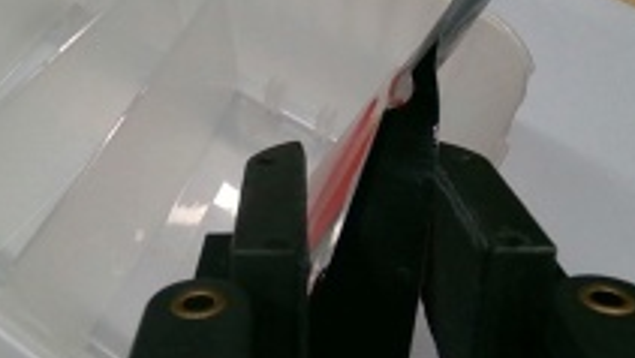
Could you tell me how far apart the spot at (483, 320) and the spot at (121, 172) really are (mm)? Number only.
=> 163
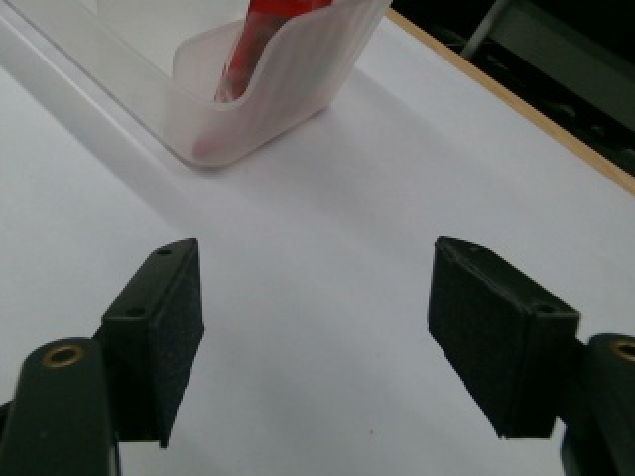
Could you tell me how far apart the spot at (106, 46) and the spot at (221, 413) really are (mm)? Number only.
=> 180
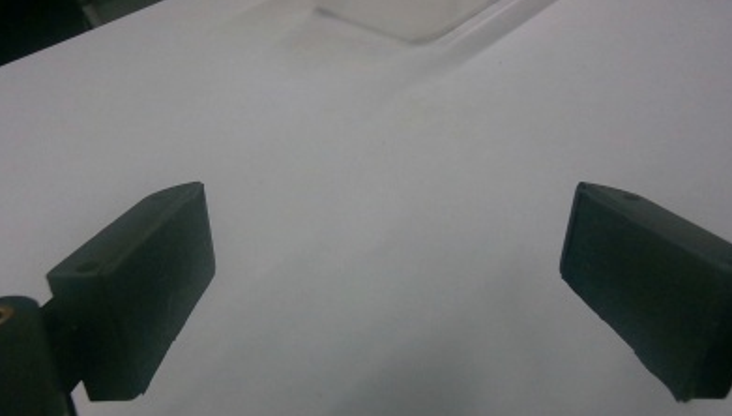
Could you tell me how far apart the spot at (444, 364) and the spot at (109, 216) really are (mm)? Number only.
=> 175
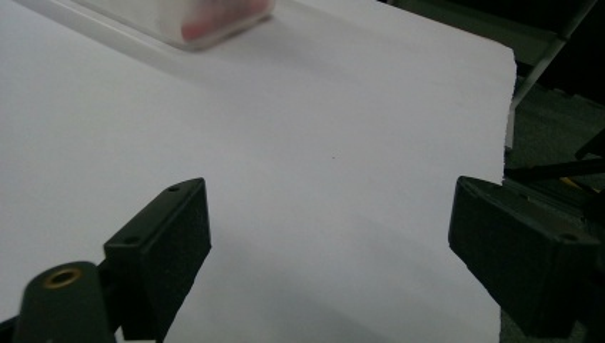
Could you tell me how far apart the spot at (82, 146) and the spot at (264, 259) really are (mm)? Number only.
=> 119
